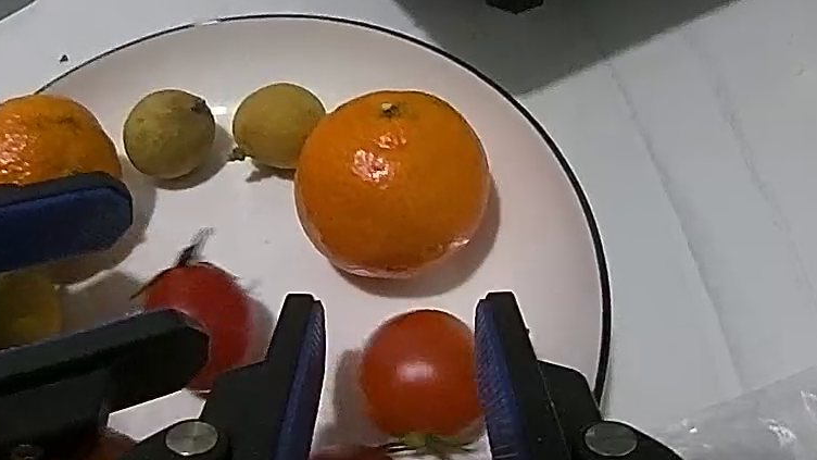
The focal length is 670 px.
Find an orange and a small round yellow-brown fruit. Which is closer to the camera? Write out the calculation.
Orange: pixel (392, 177), depth ≈ 14.2 cm
Small round yellow-brown fruit: pixel (272, 124), depth ≈ 17.6 cm
Compare the depths: 14.2 < 17.6
Closer to the camera: orange
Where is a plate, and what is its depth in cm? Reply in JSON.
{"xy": [537, 247], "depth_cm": 15.2}
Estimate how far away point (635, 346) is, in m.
0.15
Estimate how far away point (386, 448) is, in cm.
12.4
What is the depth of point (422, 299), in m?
0.16
